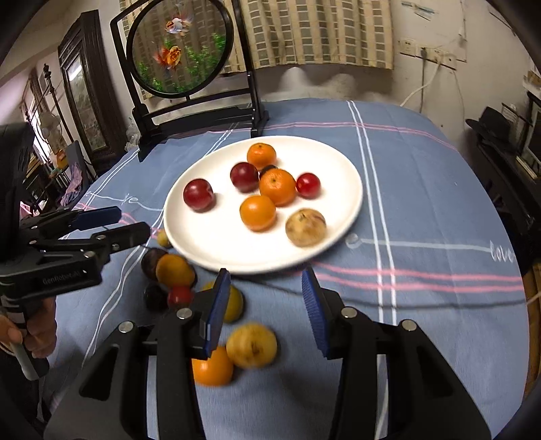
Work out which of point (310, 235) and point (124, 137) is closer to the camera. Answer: point (310, 235)
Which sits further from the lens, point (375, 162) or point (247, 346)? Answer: point (375, 162)
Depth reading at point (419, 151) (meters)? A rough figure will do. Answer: 0.28
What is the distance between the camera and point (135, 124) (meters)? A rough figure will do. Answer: 1.25
